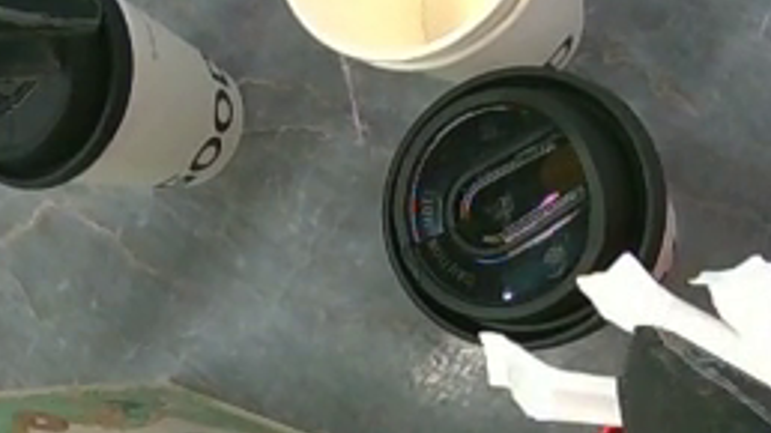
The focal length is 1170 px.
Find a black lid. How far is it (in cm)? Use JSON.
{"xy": [527, 180], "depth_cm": 35.1}
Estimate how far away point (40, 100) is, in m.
0.431
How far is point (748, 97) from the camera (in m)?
0.443
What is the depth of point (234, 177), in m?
0.539
